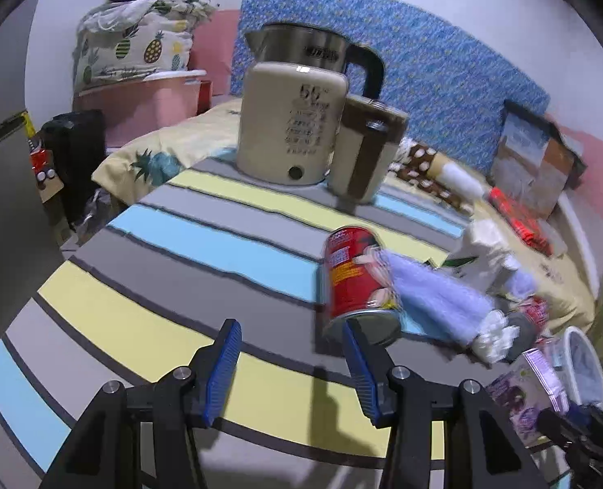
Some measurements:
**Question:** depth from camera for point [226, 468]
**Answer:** 8cm

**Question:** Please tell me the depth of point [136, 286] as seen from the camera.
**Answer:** 16cm

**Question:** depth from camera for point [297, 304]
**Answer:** 18cm

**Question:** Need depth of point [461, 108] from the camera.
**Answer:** 106cm

